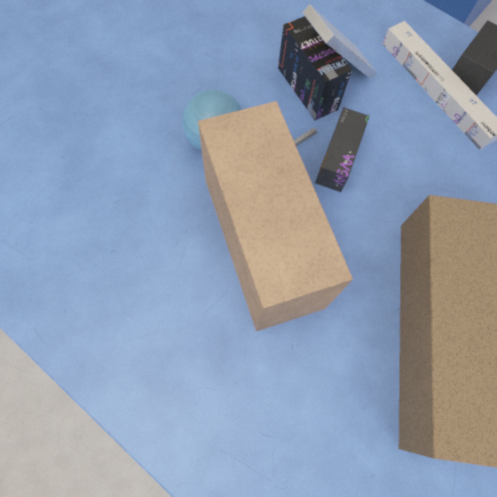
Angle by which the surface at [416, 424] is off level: 90°
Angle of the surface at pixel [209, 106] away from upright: 81°
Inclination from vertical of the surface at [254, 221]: 90°
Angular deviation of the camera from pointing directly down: 20°
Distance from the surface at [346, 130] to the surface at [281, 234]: 18.6 cm
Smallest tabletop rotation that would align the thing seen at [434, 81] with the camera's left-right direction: 58°
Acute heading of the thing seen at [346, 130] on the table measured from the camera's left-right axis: 69°
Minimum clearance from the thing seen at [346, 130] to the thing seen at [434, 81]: 10.8 cm
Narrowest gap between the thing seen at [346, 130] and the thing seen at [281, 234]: 4.2 cm
